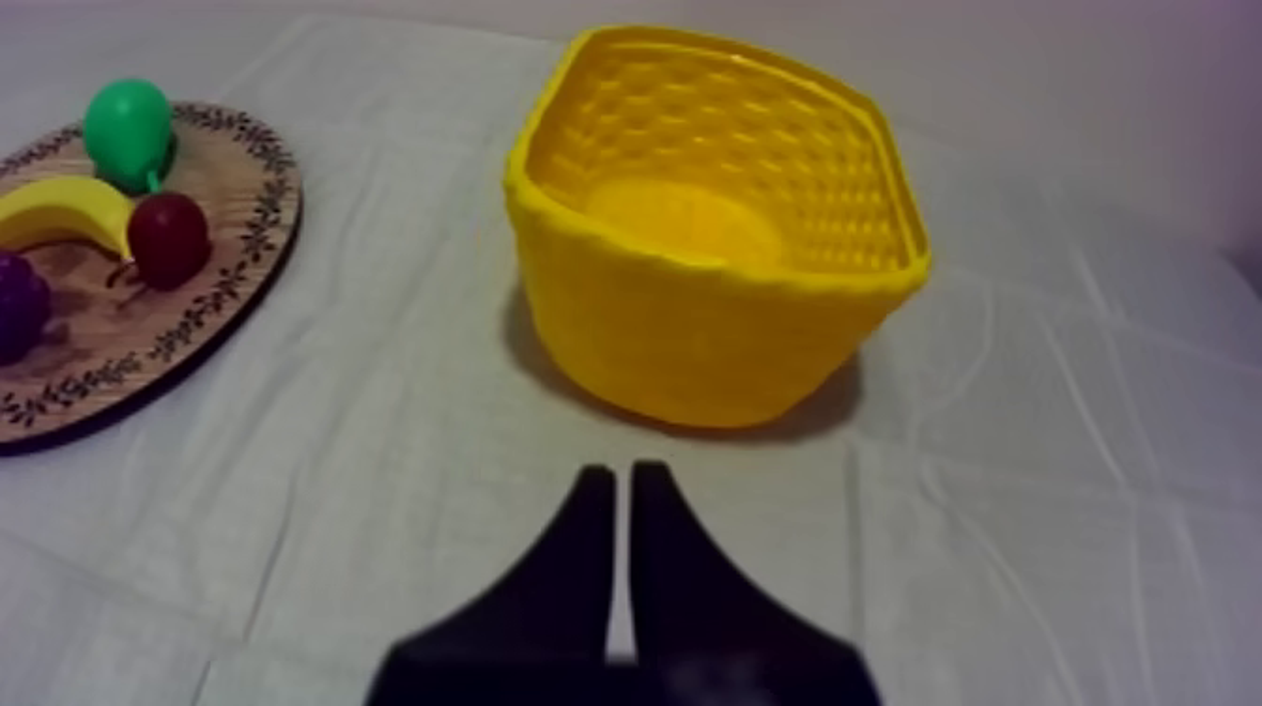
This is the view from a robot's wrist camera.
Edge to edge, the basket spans 16 cm.
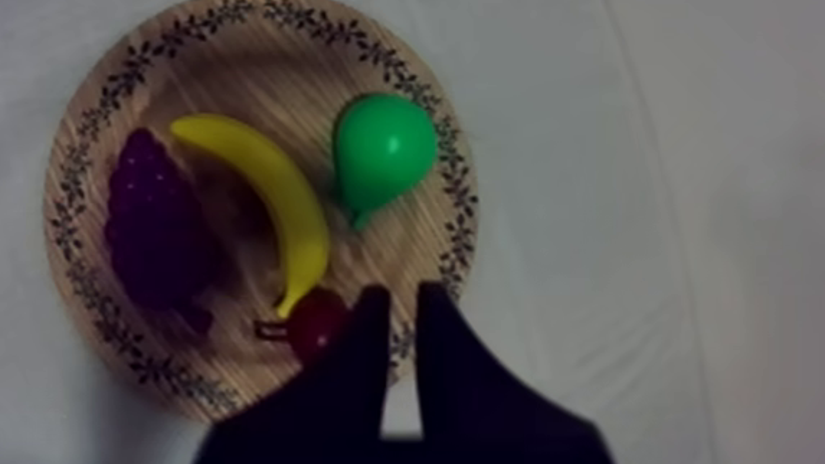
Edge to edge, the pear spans 8 cm.
